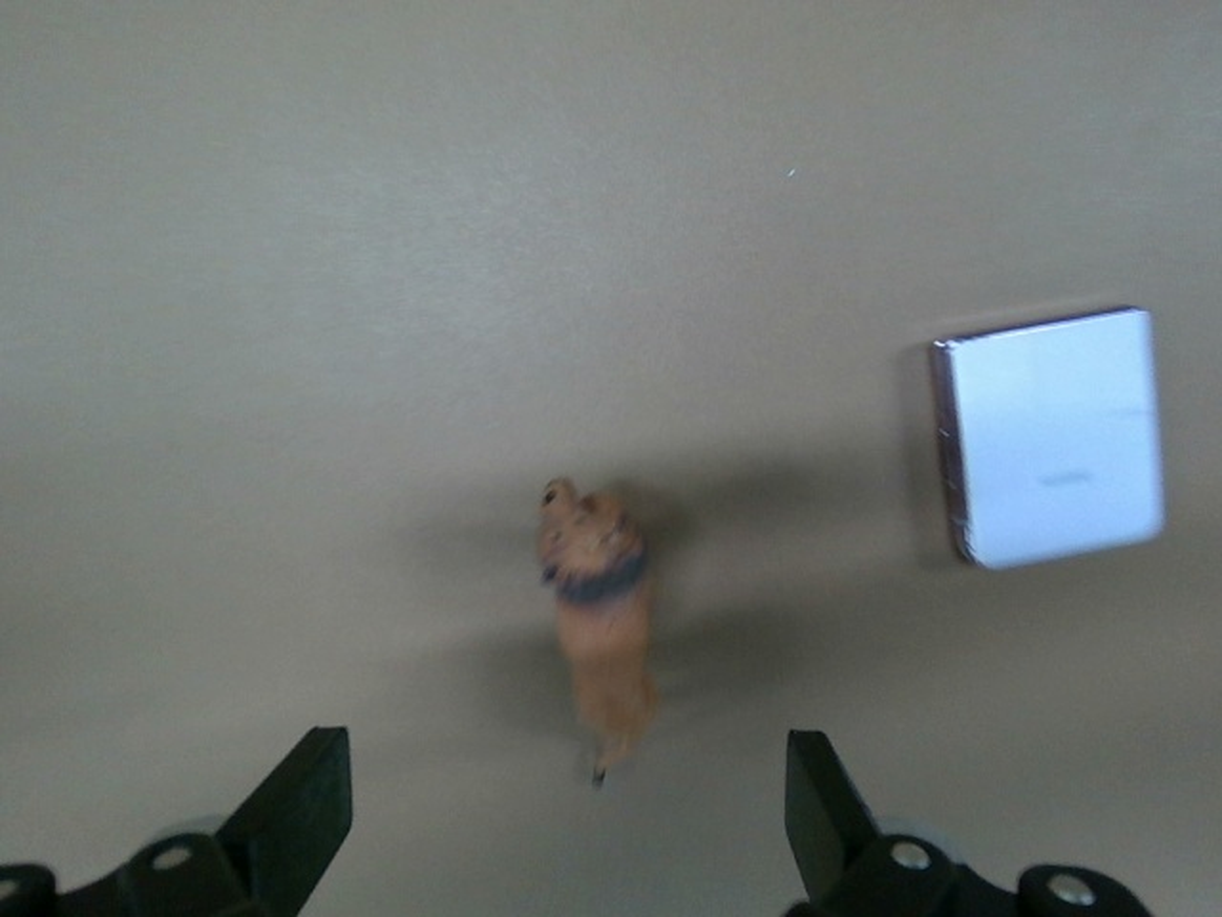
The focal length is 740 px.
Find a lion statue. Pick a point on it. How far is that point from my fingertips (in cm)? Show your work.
Where the fingertips would meet: pixel (570, 746), depth ≈ 16.4 cm
Lion statue: pixel (602, 623), depth ≈ 22.7 cm
Ahead = object depth − fingertip depth = 22.7 − 16.4 = 6.3 cm
Right of the fingertips ≈ 0.6 cm
Down from the fingertips ≈ -1.4 cm
Straight-line distance = √(ahead² + right² + down²) = √(6.3² + 0.6² + (-1.4)²) = 6.5 cm
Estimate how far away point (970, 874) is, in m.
0.103
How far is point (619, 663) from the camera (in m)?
0.238
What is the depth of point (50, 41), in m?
0.245
